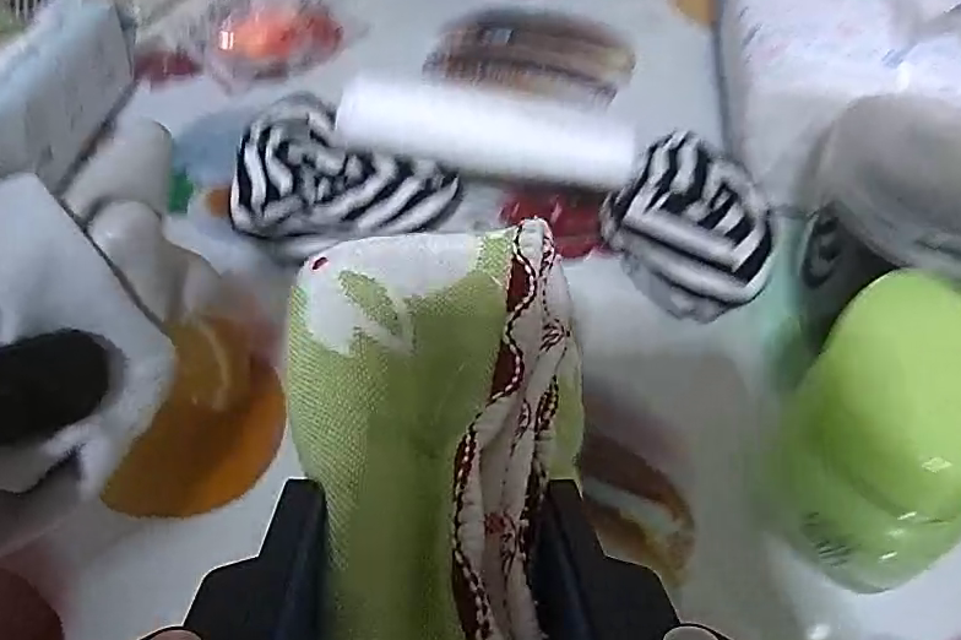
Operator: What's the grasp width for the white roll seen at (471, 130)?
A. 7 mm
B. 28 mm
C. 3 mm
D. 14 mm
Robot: B. 28 mm
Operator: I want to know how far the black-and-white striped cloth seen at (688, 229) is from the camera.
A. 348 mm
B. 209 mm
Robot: B. 209 mm
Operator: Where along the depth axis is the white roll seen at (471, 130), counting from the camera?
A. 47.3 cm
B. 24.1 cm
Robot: B. 24.1 cm
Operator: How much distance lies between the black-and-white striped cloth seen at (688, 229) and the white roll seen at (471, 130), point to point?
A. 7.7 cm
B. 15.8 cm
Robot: A. 7.7 cm
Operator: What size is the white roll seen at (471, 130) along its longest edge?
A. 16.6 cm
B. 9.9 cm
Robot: B. 9.9 cm
